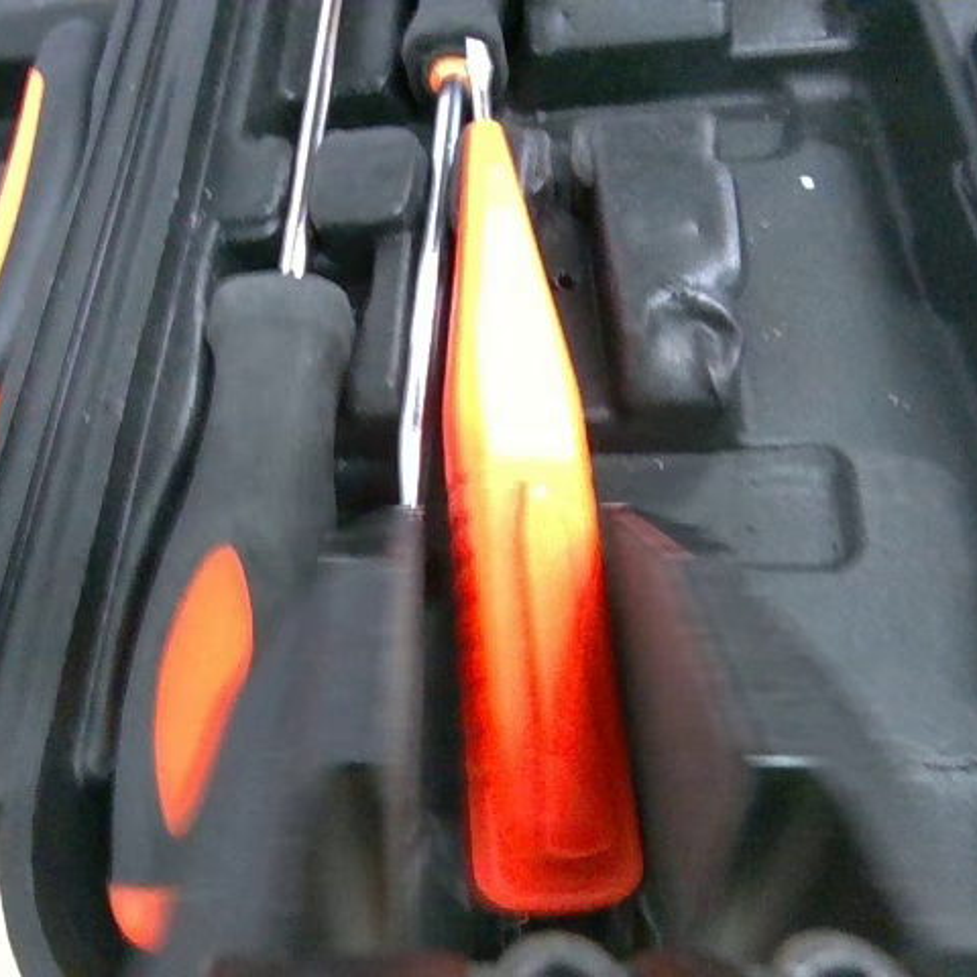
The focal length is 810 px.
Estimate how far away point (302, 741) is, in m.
0.057
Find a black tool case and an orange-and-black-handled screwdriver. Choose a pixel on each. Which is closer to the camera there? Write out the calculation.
Black tool case: at (817, 212), depth ≈ 13.6 cm
Orange-and-black-handled screwdriver: at (255, 520), depth ≈ 10.0 cm
Depths: 10.0 < 13.6
Closer: orange-and-black-handled screwdriver
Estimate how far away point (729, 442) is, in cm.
12.1
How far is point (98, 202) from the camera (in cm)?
13.1
